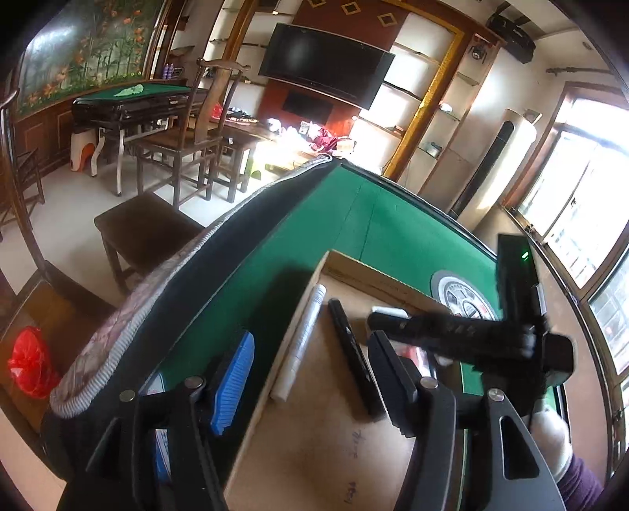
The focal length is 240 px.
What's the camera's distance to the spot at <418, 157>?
roughly 200.9 centimeters
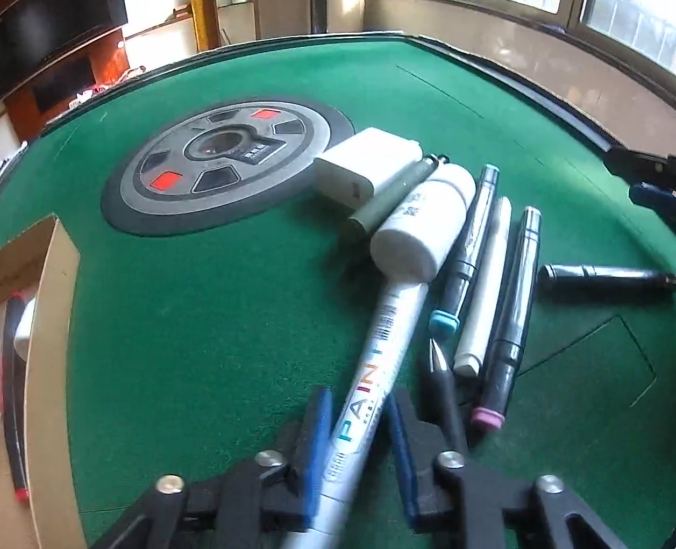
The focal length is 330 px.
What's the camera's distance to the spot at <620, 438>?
roughly 10.7 centimeters
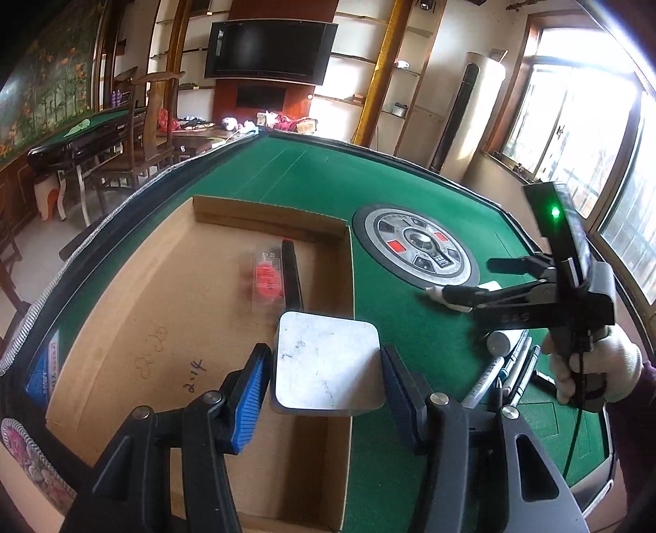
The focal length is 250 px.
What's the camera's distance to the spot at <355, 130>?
roughly 211.0 centimeters
